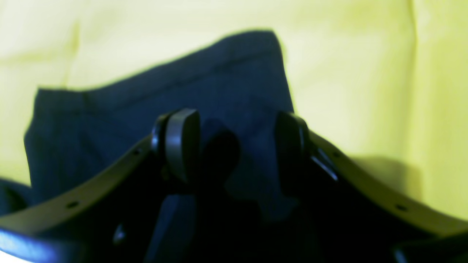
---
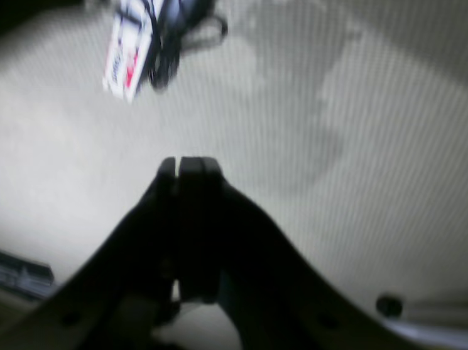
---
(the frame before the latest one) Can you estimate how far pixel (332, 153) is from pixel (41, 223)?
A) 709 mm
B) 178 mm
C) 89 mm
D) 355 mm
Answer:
C) 89 mm
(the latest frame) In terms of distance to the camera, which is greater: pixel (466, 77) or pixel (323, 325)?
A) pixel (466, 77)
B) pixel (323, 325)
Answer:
A) pixel (466, 77)
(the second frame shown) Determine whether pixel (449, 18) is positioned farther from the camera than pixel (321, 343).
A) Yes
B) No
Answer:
A) Yes
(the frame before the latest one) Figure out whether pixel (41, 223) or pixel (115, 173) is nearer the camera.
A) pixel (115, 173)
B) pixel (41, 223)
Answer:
B) pixel (41, 223)
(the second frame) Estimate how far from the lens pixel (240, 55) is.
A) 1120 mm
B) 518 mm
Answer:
B) 518 mm
